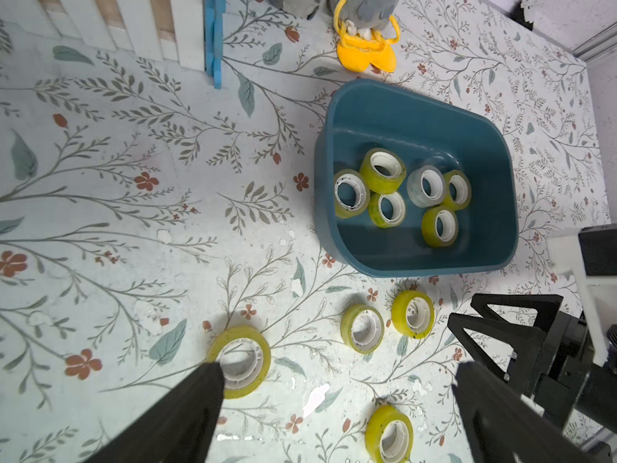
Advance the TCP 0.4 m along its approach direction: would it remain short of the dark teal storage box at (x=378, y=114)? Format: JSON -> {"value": false}
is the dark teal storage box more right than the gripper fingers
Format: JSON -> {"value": true}
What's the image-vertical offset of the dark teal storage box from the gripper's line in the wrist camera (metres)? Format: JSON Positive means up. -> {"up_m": 0.065}
